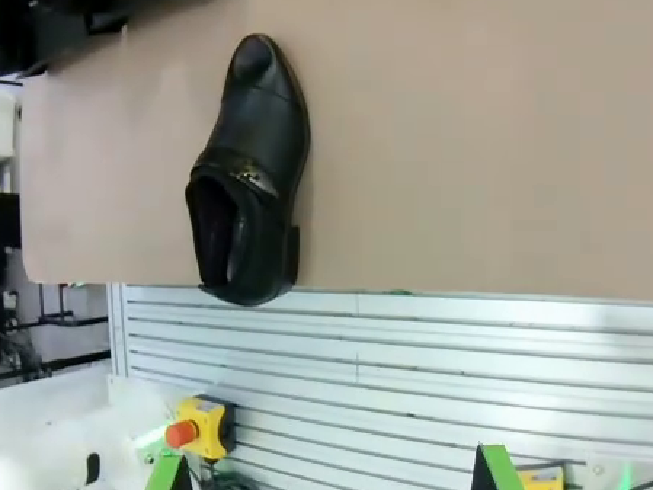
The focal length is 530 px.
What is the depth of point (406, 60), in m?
0.436
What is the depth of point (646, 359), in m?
0.477
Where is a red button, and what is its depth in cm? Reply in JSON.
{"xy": [181, 432], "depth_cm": 73.3}
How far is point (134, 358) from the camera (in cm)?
91.0
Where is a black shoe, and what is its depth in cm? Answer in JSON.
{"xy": [245, 176], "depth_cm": 45.2}
